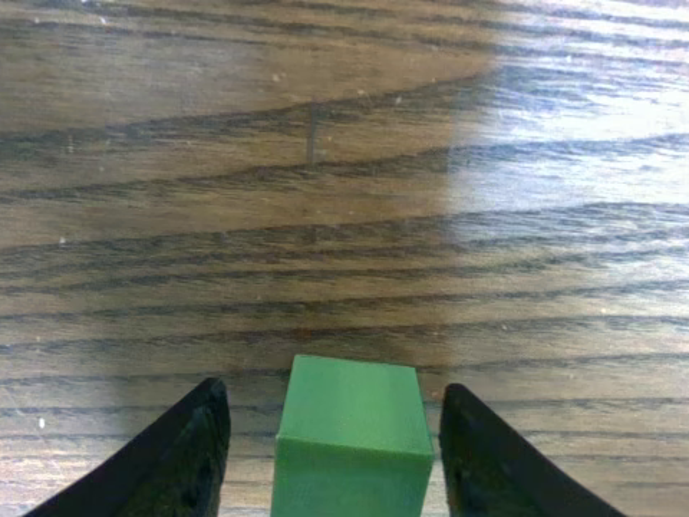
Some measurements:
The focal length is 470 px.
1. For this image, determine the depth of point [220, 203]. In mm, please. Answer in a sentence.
I'd say 89 millimetres.
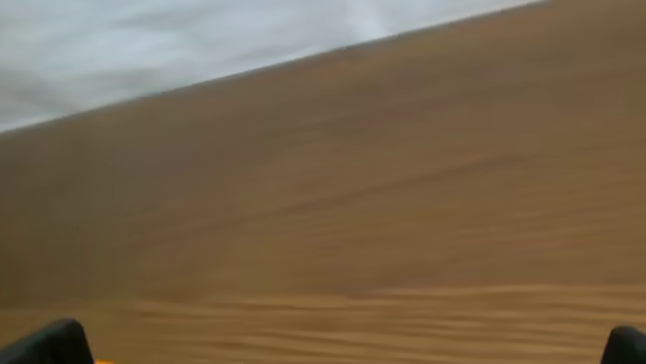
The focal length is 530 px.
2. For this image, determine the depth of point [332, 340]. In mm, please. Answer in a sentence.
I'd say 328 millimetres.
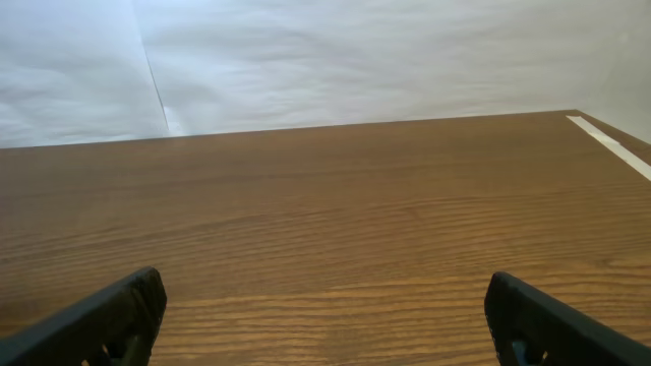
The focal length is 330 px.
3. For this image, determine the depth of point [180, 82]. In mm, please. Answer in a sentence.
I'd say 563 millimetres.
